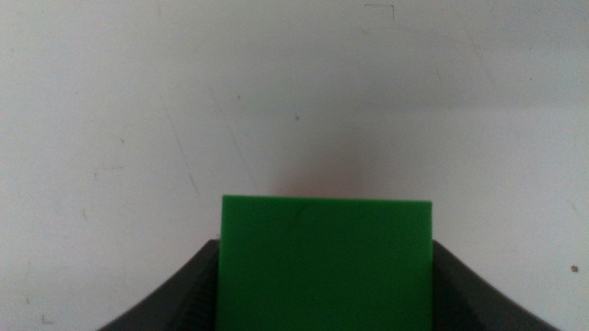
Q: How far does the green cube at pixel [327, 267] lie from the point of view of this shot?
A: 3.9in.
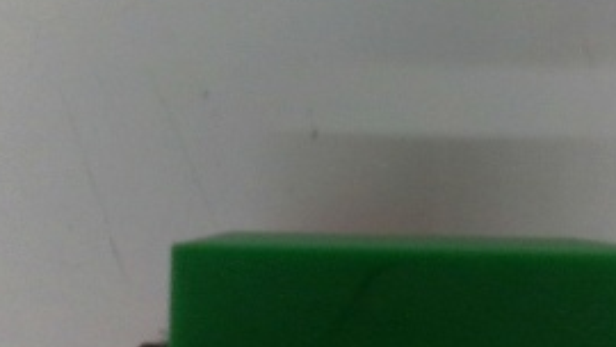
Q: How far does the spot at pixel [525, 208] lie from the point of view of this shot?
A: 9.8in.
